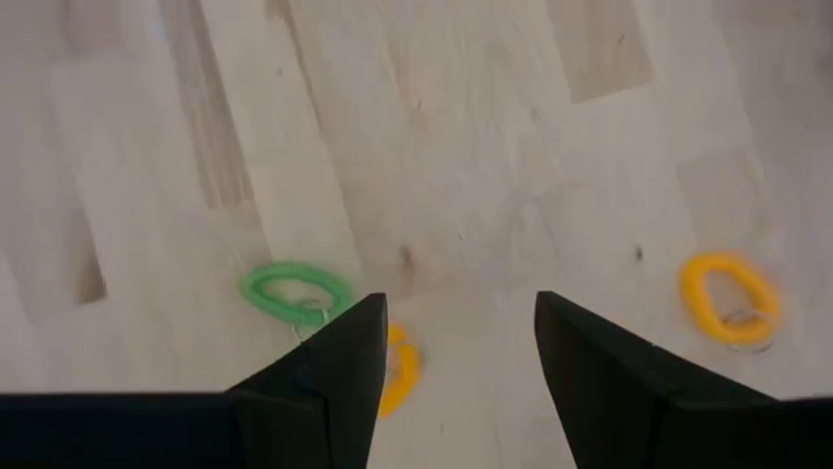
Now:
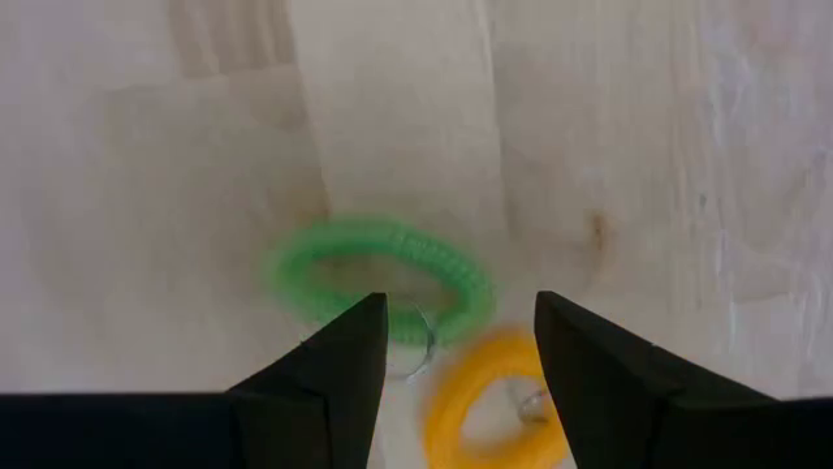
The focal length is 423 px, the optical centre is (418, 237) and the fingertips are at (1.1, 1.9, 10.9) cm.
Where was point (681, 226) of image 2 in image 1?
[452, 251]
